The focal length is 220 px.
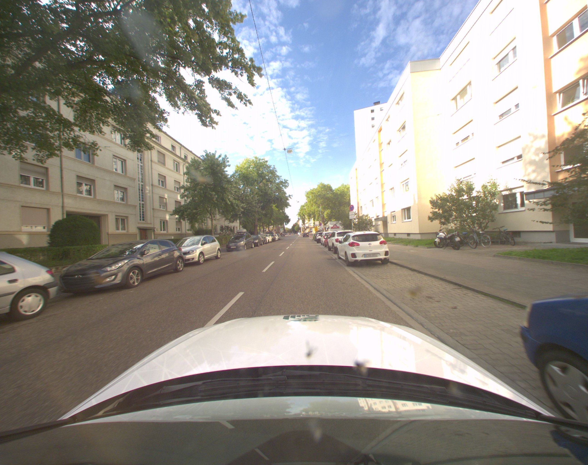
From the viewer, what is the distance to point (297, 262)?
35.9 feet

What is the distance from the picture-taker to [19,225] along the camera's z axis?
47.4 ft

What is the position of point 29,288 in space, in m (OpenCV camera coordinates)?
(-5.35, 1.13, 4.38)

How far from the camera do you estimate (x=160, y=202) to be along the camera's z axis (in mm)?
29192

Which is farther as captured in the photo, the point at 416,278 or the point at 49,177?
the point at 49,177

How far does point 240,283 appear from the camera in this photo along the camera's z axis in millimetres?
6563

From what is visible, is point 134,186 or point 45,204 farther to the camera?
point 134,186

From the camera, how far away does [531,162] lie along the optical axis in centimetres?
1162

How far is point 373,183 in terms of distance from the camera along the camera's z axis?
34.1m

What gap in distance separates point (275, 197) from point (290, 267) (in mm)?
40565

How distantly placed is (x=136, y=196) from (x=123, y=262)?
76.4ft

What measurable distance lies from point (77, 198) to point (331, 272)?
22353mm

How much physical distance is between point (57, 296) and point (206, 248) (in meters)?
7.55

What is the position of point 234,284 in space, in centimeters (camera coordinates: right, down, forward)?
(-187, 154, 649)

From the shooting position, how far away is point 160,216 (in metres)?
28.8

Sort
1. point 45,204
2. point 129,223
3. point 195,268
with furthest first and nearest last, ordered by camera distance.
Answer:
point 129,223 → point 45,204 → point 195,268

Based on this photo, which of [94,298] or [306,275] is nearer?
[94,298]

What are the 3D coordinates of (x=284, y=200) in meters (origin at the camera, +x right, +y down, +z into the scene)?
(-2.76, -6.20, 45.08)

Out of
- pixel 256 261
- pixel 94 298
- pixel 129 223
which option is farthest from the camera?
pixel 129 223

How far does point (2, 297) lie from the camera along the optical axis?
3.91 meters

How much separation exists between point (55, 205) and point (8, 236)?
3594 mm

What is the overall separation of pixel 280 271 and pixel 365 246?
3.64m

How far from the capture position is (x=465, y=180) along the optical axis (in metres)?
14.2
